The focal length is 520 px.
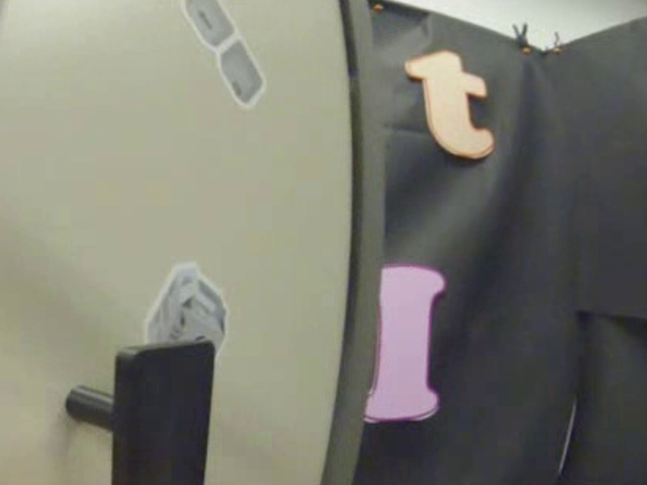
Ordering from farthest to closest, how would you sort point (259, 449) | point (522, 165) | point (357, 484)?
point (522, 165)
point (357, 484)
point (259, 449)

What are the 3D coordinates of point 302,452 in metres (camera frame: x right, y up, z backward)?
(-0.008, -0.152, -0.301)

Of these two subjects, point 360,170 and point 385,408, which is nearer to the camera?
point 360,170

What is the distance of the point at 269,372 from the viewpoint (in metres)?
0.291

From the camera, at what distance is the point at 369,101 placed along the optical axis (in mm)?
342

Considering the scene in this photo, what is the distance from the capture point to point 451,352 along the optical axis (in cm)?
93.9

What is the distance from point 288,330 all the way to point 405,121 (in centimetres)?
78.8

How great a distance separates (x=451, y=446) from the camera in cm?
92.2

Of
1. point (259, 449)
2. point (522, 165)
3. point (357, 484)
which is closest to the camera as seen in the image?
point (259, 449)

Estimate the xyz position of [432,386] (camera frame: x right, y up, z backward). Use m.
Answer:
(0.220, -0.293, -0.919)

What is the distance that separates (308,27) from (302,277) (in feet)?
0.645

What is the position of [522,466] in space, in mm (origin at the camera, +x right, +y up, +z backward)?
(483, -507, -971)

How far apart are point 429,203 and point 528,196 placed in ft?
0.894

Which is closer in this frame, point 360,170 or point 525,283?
point 360,170

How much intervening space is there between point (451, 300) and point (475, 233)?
16.0 cm

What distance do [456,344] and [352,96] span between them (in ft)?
2.378

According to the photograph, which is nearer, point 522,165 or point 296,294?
point 296,294

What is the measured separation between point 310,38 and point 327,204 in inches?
5.28

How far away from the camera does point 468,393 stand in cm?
94.5

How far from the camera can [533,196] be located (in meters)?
1.064

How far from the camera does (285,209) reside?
0.303m

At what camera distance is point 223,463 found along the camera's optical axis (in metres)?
0.274

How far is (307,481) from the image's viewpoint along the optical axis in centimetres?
30.3
